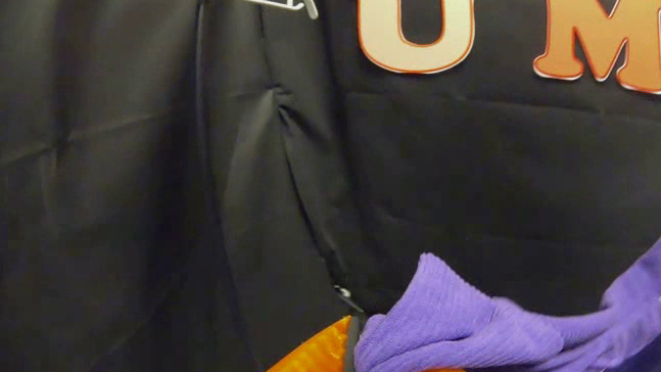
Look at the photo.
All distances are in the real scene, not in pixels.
The spot at (368, 215) lies at a distance from the spot at (634, 184) of about 0.666 m.
In this image, the depth of the spot at (593, 238) is roughly 0.560 m.
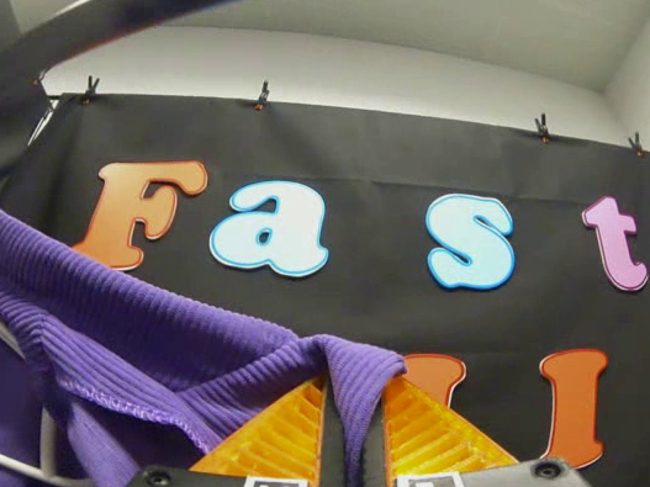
The spot at (156, 169) lies at a distance from the spot at (625, 212) of about 1.026 m.
In this image, the depth of the spot at (25, 115) is roughly 0.896 m.
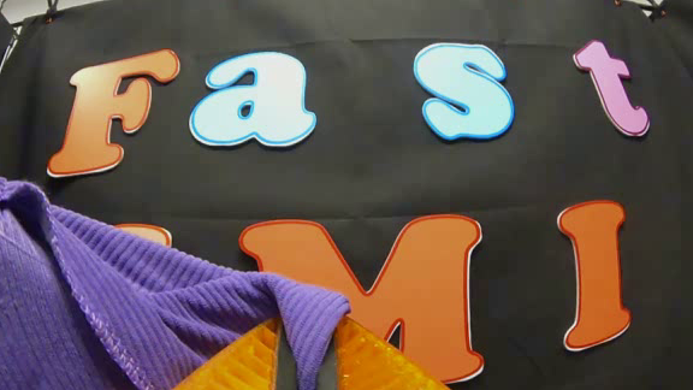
The spot at (317, 230) lies at a distance from the spot at (242, 165) of about 0.163 m.
In this image, the depth of the spot at (473, 70) is roughly 0.599 m.
